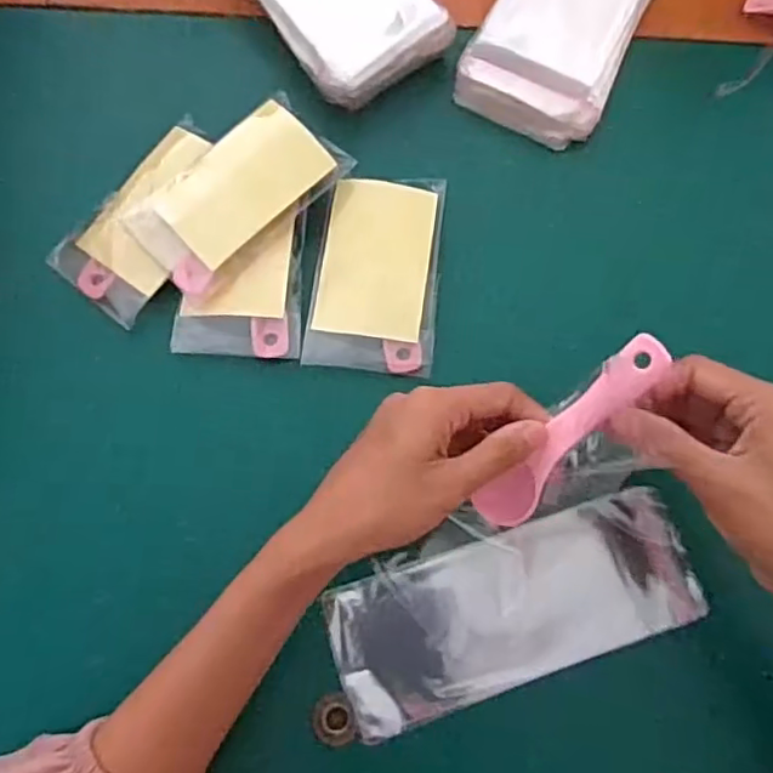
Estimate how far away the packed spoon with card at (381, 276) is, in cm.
41.4
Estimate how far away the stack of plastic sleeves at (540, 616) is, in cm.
36.6
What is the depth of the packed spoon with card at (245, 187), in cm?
40.5
